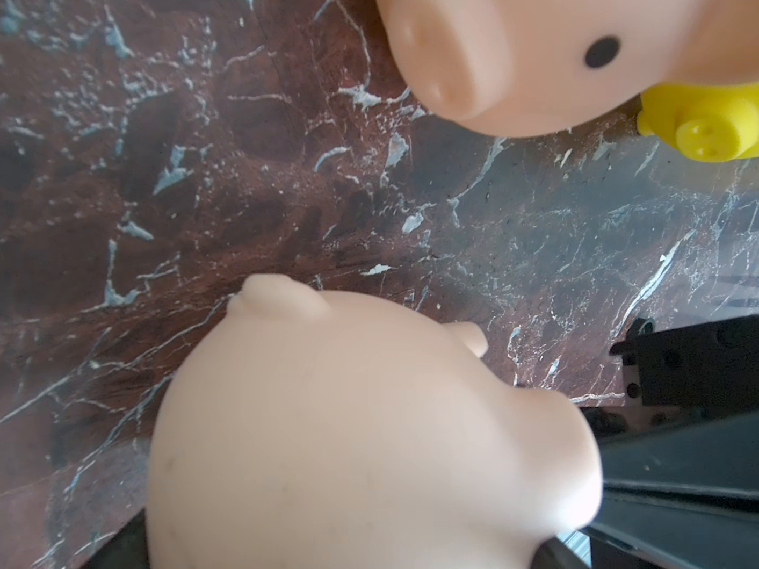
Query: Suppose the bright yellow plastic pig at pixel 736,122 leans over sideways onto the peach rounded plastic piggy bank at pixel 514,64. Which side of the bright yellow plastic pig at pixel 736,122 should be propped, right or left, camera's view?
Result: left
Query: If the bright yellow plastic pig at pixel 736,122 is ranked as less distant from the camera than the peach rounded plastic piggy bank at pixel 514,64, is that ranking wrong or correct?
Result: wrong
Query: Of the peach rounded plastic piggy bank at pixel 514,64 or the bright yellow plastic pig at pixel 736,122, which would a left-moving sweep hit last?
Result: the peach rounded plastic piggy bank
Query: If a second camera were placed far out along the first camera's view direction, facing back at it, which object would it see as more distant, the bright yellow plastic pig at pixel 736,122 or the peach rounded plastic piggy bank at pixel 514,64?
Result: the peach rounded plastic piggy bank
